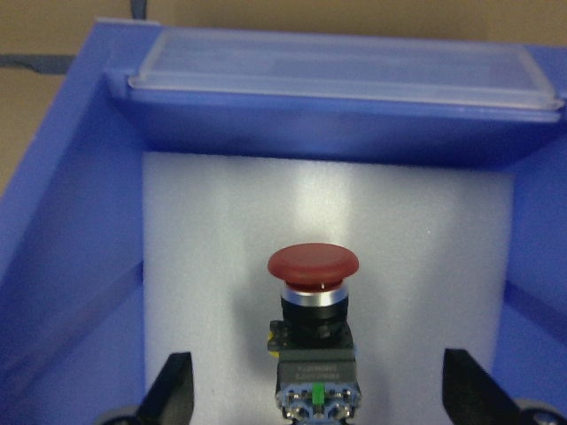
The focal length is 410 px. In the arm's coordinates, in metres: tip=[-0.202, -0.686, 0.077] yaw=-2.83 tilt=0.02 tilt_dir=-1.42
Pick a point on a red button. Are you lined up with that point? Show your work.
Red button: at (312, 267)
Where the gripper would land: (314, 351)
Gap right in the picture ≈ 0.000 m
Gap up in the picture ≈ 0.035 m
Picture right, in the arm's axes = (cos(yaw), sin(yaw)) = (cos(-2.83), sin(-2.83)) = (-0.952, -0.307)
Picture up, in the arm's axes = (-sin(yaw), cos(yaw)) = (0.307, -0.952)
Move = gap right × picture right + gap up × picture up = 0.000 × (-0.952, -0.307) + 0.035 × (0.307, -0.952) = (0.011, -0.033) m
New position = tip + move = (-0.202, -0.686) + (0.011, -0.033) = (-0.191, -0.719) m
Length of the move = √(0.011² + (-0.033)²) = 0.035 m
Lined up (within 0.02 m)? 0.035 ≥ 0.02, so no
